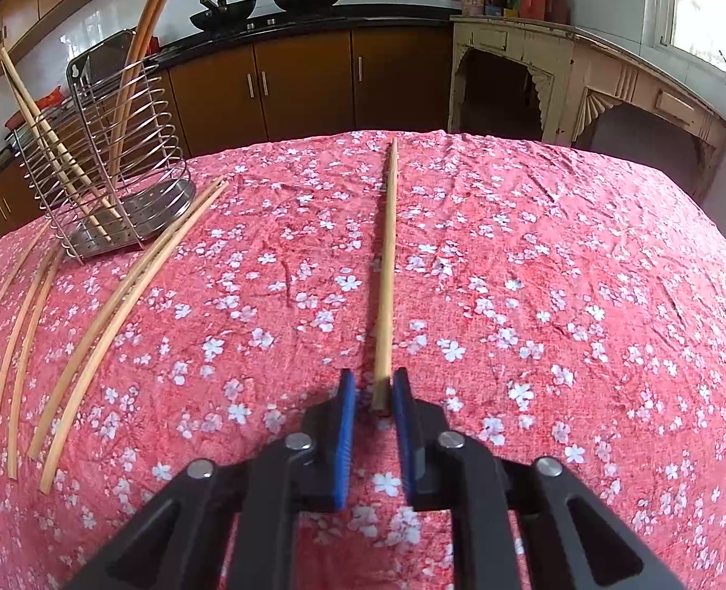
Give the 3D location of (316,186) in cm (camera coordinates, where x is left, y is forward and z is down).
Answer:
(3.6, 23.7, -8.4)

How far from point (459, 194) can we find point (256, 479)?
8.86 inches

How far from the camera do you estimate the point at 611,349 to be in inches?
5.18

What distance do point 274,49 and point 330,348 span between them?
1.28 metres

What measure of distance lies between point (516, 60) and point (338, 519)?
0.90 metres

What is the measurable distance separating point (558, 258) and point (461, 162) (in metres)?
0.13

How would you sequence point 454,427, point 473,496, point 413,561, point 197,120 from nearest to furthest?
1. point 473,496
2. point 413,561
3. point 454,427
4. point 197,120

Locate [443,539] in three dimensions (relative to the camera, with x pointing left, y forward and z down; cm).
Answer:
(-2.8, 8.6, 8.5)

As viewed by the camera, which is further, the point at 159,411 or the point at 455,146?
the point at 455,146

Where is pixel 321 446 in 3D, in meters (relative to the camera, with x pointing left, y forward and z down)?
(0.011, 0.079, 0.040)

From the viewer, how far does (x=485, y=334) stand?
143 mm

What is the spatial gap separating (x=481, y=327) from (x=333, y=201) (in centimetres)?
13.6

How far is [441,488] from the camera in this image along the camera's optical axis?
2.56 inches

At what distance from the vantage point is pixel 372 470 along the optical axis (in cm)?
10.5

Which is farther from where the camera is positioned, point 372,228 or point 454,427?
point 372,228

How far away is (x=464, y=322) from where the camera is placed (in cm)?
14.8

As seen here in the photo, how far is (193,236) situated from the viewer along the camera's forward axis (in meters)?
0.20

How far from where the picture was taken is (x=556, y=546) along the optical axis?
40 mm

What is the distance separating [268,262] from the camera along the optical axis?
182 mm

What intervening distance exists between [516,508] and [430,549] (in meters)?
0.05

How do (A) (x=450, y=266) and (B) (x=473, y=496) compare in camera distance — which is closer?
(B) (x=473, y=496)

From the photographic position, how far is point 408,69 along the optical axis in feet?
3.44

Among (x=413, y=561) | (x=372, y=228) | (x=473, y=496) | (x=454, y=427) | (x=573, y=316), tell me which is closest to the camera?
(x=473, y=496)
